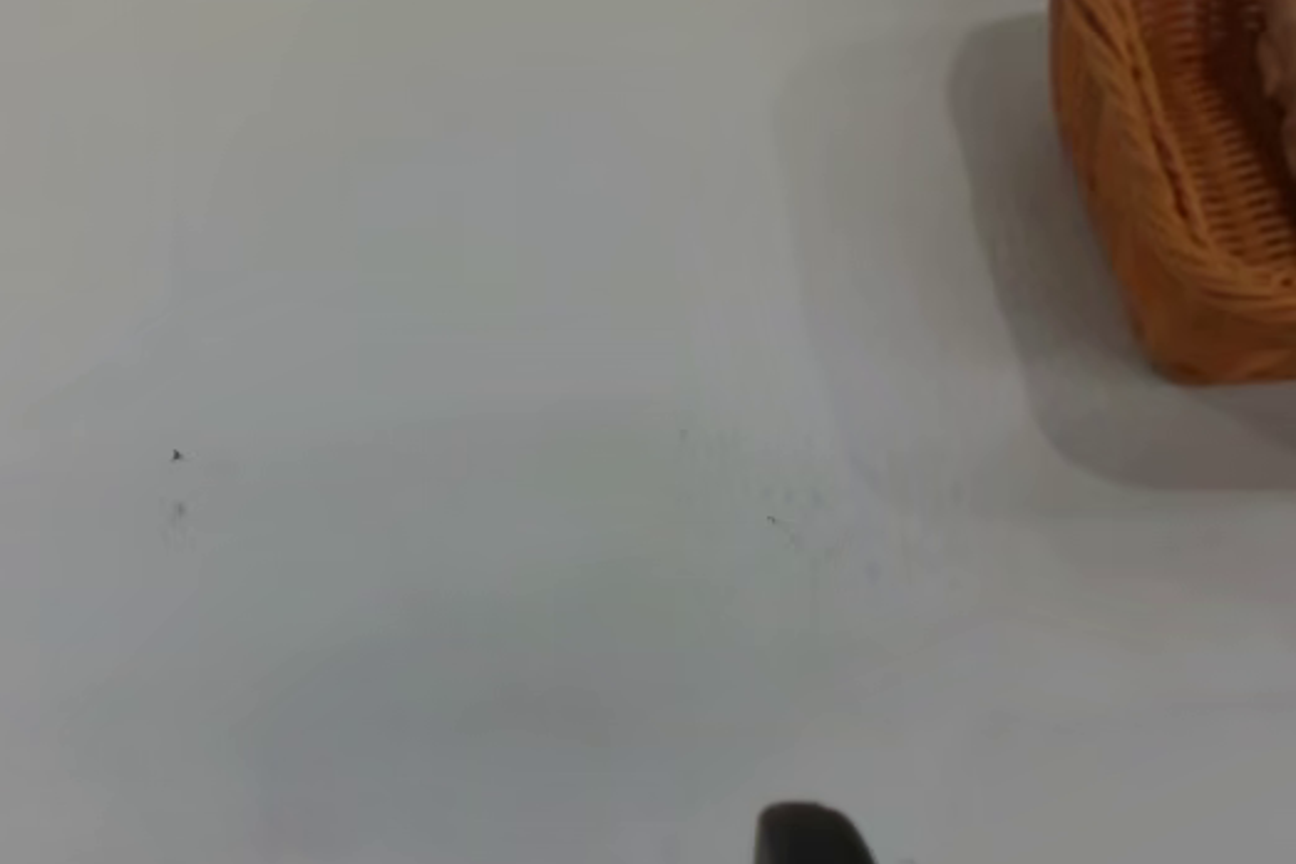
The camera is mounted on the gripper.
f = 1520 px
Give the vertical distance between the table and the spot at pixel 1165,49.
about 0.025 meters

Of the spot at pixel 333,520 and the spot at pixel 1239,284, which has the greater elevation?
the spot at pixel 1239,284

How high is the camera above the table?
about 0.419 meters

